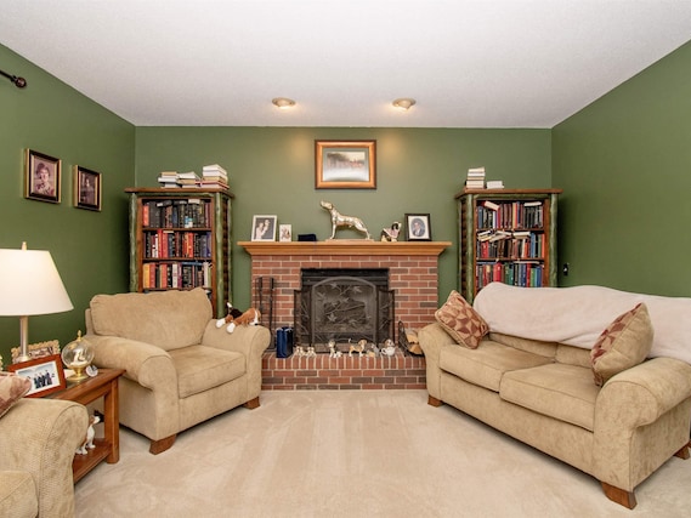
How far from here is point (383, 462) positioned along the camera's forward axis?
79.1 inches

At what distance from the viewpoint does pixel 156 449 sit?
2124 millimetres

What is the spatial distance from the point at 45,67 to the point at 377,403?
3.40m

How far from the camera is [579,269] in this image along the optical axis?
3357 mm

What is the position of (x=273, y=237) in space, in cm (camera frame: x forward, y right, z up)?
(367, -70, 21)

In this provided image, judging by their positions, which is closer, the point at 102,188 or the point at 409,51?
the point at 409,51

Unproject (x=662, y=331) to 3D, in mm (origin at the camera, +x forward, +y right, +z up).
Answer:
(2024, 1744, -401)

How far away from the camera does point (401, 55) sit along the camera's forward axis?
7.98ft

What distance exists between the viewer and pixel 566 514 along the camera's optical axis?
63.4 inches

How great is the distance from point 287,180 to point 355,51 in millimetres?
1655

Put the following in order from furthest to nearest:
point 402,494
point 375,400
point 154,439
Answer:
point 375,400
point 154,439
point 402,494

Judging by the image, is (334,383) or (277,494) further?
(334,383)

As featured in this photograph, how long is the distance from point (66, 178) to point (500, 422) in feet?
11.6

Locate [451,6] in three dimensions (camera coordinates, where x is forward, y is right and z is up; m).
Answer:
(1.95, 0.56, 1.33)

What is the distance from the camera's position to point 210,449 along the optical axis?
7.10 ft

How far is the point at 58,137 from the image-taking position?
280cm

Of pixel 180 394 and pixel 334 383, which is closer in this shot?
pixel 180 394

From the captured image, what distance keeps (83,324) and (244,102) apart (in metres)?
2.27

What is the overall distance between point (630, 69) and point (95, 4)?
3.40 meters

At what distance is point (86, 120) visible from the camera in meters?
3.09

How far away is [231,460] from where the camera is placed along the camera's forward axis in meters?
2.04

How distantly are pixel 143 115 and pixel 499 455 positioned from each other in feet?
13.0

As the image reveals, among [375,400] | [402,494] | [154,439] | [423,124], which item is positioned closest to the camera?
[402,494]
